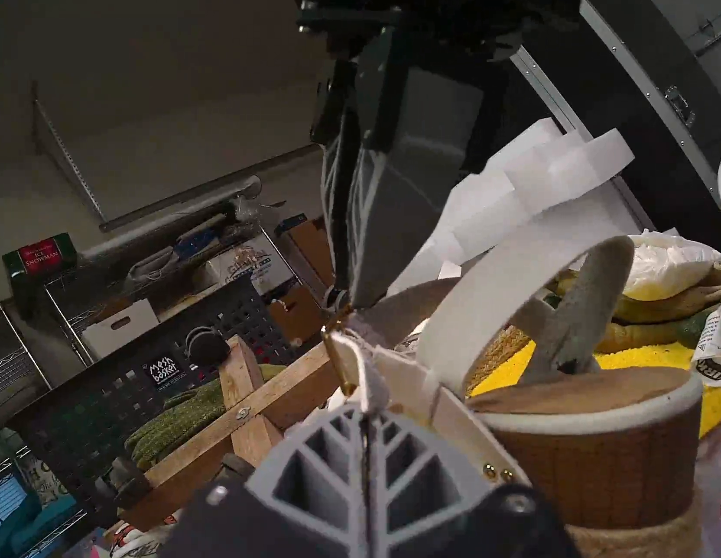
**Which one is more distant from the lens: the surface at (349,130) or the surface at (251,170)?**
the surface at (251,170)

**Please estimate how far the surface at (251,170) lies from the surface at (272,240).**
0.64 m

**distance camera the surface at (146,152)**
2.72 m

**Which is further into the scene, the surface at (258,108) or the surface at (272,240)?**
the surface at (258,108)

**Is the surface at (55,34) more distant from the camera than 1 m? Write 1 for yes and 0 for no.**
1

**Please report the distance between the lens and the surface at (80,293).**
2.09 m

